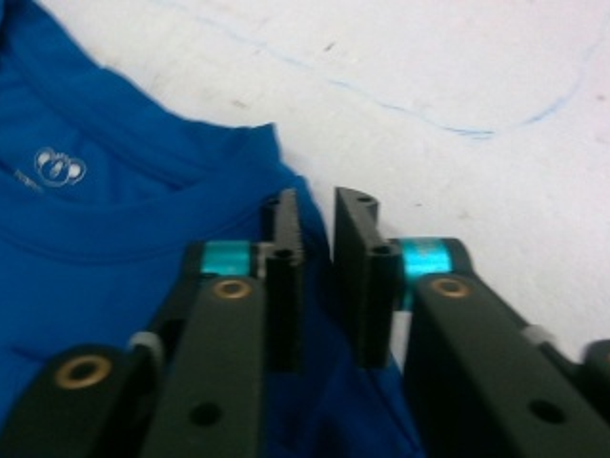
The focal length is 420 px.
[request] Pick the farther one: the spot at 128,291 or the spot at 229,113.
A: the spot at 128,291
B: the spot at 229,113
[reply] B
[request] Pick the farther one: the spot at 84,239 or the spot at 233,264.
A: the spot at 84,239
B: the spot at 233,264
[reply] A
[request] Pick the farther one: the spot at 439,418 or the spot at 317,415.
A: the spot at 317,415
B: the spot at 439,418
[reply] A
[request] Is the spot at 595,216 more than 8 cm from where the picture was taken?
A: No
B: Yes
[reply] B
